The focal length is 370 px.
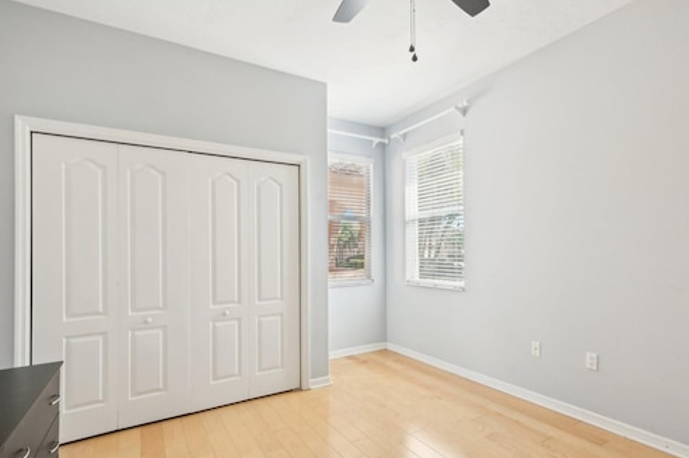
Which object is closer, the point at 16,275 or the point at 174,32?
the point at 16,275

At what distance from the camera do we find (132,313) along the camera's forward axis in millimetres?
2698

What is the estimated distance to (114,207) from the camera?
2.68m

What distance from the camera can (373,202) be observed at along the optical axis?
15.2 feet

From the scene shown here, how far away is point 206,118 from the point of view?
3033 mm

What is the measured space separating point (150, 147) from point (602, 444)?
12.0 ft

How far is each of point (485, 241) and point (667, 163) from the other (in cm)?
144

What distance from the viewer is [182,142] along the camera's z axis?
2.90 meters

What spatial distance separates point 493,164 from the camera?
3.32 metres

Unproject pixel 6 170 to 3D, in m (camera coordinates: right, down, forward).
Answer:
(-2.06, -0.35, 2.41)

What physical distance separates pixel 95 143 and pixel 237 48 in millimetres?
1242

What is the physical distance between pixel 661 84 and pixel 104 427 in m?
4.24

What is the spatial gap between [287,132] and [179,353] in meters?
2.01

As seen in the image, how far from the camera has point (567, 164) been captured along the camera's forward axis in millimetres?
2753

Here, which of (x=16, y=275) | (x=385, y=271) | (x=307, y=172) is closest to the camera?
(x=16, y=275)

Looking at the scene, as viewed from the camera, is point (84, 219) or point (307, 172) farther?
point (307, 172)

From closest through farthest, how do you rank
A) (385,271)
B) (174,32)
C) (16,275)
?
1. (16,275)
2. (174,32)
3. (385,271)

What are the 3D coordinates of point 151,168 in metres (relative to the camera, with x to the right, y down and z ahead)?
(-1.39, -0.43, 2.82)

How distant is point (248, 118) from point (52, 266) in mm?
1744

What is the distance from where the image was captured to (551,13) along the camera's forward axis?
2.53 metres

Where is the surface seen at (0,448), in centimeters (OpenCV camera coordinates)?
(-92, 59, 102)

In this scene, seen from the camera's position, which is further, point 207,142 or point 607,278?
point 207,142

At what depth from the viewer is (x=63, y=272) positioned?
252 cm
